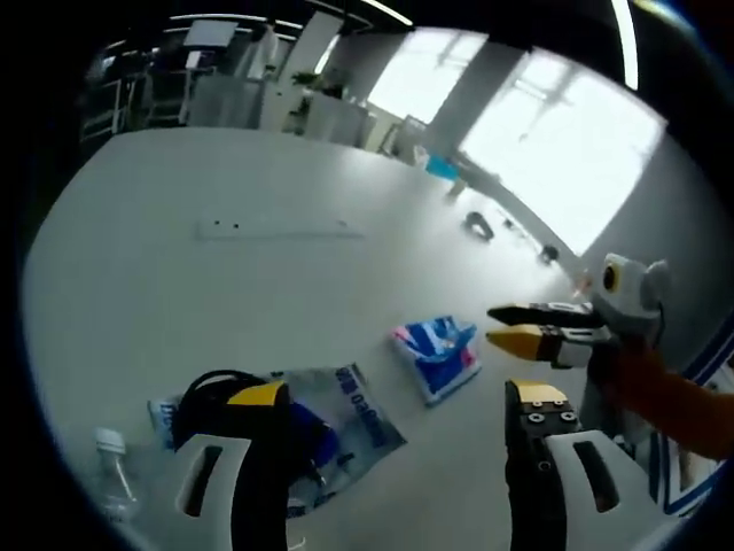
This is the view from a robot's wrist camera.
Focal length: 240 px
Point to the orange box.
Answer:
not found
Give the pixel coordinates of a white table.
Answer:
(229,184)
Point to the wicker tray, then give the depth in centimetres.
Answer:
wicker tray not found
